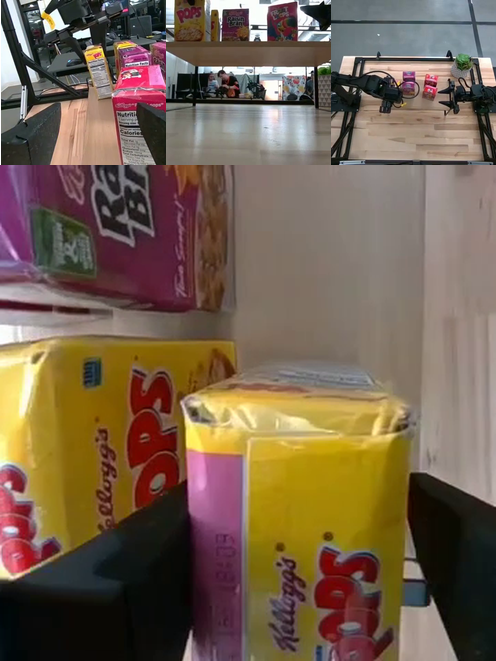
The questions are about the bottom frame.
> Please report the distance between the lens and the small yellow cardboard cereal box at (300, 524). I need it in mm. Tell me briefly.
74 millimetres from the camera.
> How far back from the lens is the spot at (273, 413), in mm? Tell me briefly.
Maybe 73 millimetres.
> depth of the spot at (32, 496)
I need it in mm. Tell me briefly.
Somewhere near 88 millimetres.
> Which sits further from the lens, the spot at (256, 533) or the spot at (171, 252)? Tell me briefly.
It's the spot at (171, 252).
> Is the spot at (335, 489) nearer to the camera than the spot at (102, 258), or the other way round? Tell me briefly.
The spot at (335, 489), I think.
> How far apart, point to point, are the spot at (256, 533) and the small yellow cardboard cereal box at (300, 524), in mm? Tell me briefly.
They're about 8 millimetres apart.
